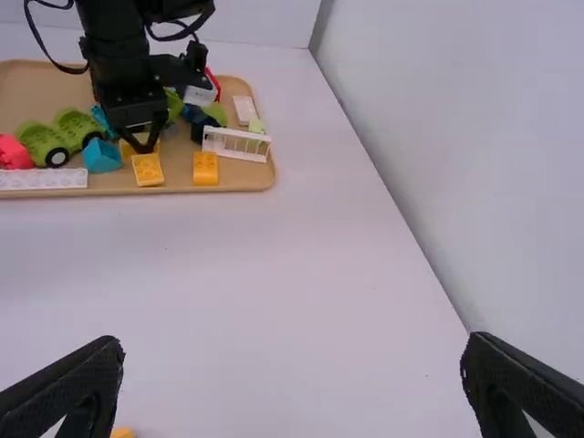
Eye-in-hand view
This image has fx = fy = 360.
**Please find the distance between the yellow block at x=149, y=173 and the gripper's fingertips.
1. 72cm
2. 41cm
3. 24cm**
2

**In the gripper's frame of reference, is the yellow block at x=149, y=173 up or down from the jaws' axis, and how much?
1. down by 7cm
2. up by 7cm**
1

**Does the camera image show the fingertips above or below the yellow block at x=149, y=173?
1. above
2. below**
2

